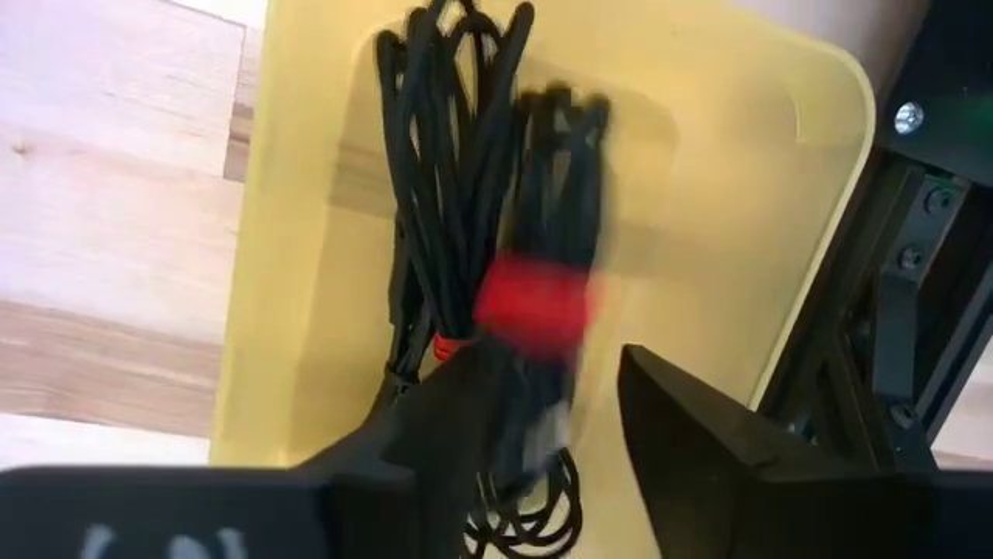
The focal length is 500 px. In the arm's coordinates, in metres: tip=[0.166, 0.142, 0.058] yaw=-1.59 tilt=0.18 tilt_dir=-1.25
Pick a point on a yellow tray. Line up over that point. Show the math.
Yellow tray: at (311, 233)
Where the gripper would land: (520, 323)
Error right in the picture: about -0.060 m
Error up in the picture: about 0.017 m
Picture right, in the arm's axes = (cos(yaw), sin(yaw)) = (cos(-1.59), sin(-1.59)) = (-0.019, -1.000)
Picture up, in the arm's axes = (-sin(yaw), cos(yaw)) = (1.000, -0.019)
Move = error right * picture right + error up * picture up = -0.060 * (-0.019, -1.000) + 0.017 * (1.000, -0.019) = (0.018, 0.060) m
New position = tip + move = (0.166, 0.142) + (0.018, 0.060) = (0.184, 0.202) m
Length of the move = sqrt(0.018^2 + 0.060^2) = 0.063 m
Already lined up (within 0.02 m)? 0.063 >= 0.02, so no
